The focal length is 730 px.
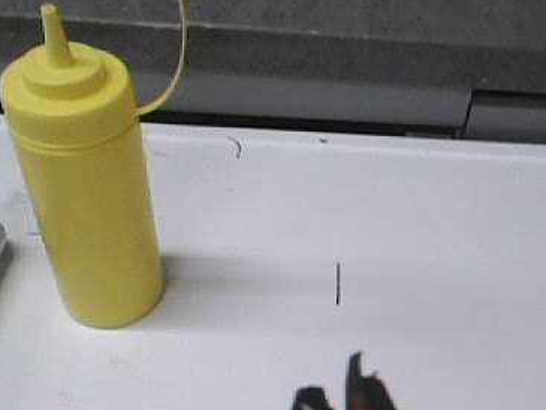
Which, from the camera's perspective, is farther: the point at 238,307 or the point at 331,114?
the point at 331,114

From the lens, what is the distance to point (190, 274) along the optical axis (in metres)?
0.493

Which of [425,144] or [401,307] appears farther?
[425,144]

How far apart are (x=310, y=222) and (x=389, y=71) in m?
0.130

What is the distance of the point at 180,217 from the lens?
1.748 ft

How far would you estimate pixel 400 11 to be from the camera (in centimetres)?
56.7

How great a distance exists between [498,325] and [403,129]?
0.679ft

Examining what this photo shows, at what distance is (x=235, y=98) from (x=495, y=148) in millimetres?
216

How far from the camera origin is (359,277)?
493mm

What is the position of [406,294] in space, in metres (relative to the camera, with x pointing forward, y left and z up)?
(0.482, -0.088, -0.059)

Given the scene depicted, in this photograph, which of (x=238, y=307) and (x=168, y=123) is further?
(x=168, y=123)

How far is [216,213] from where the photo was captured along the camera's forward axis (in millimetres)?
536

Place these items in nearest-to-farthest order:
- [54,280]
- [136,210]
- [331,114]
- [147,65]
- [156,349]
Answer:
1. [136,210]
2. [156,349]
3. [54,280]
4. [147,65]
5. [331,114]

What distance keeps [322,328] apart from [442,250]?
0.363ft

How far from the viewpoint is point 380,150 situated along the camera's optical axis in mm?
591

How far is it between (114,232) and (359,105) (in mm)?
263

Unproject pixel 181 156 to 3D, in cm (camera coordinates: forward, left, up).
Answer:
(58.2, 7.0, 3.8)

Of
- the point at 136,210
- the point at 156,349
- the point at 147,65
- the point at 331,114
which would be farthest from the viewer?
the point at 331,114

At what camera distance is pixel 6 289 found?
0.482 meters

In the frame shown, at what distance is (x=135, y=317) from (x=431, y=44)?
0.283 meters

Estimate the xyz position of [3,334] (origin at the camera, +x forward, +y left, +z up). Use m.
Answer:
(0.456, 0.161, -0.078)

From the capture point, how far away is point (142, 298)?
0.456 meters

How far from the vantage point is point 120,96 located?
0.362m
